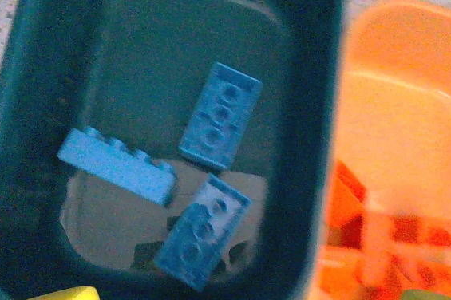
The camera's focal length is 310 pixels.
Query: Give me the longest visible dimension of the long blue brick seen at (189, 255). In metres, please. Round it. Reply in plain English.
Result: The estimated length of the long blue brick seen at (189, 255) is 0.06 metres.
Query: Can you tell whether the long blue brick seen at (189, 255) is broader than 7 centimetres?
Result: No.
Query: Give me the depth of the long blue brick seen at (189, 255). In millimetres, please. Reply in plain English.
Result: In this image, the depth of the long blue brick seen at (189, 255) is roughly 187 millimetres.
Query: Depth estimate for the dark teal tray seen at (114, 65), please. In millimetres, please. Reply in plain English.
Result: The camera sees the dark teal tray seen at (114, 65) at a depth of 214 millimetres.
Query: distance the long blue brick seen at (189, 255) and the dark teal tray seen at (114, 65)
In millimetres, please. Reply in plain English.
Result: Going straight from the long blue brick seen at (189, 255) to the dark teal tray seen at (114, 65) covers 140 millimetres.
